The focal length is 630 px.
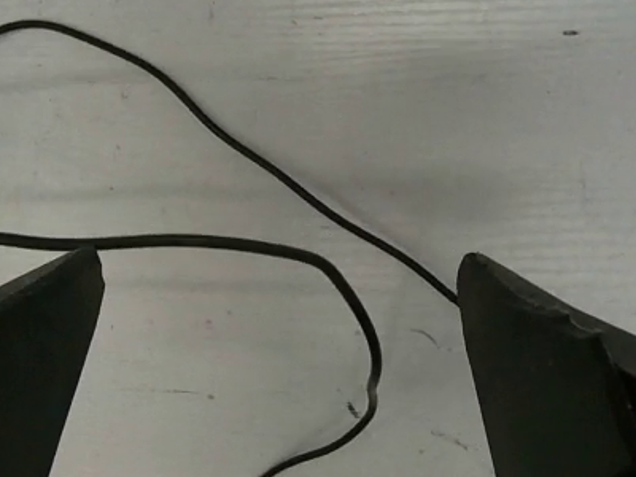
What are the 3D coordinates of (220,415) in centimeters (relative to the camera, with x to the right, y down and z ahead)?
(-4.3, 7.7, 27.5)

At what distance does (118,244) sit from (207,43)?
9.2cm

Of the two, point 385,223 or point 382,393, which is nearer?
point 385,223

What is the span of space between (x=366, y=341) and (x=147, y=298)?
0.094m

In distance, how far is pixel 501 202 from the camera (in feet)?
0.743

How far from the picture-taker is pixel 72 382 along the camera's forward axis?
0.426 feet

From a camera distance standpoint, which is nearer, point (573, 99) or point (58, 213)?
point (573, 99)

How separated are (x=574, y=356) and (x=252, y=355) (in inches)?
7.42

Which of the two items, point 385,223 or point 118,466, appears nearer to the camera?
point 385,223

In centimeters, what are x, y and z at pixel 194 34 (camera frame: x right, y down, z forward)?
(-4.7, -7.7, 22.9)

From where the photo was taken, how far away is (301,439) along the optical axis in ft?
0.887

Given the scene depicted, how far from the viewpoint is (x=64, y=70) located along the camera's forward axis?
0.797 feet

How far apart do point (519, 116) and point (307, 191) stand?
0.266 ft

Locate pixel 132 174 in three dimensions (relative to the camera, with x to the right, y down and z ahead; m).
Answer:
(-0.075, -0.026, 0.250)

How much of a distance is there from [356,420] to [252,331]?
5.7 centimetres

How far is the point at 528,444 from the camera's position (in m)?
0.108

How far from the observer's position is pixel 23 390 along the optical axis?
108mm

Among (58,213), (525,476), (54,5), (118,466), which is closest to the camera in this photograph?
(525,476)

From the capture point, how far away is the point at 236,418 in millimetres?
273

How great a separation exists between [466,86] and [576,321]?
0.440ft

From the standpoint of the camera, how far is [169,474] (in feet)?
0.947

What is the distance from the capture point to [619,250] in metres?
0.224

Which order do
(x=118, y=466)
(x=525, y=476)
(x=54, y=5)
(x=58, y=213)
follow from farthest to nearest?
(x=118, y=466) > (x=58, y=213) > (x=54, y=5) > (x=525, y=476)
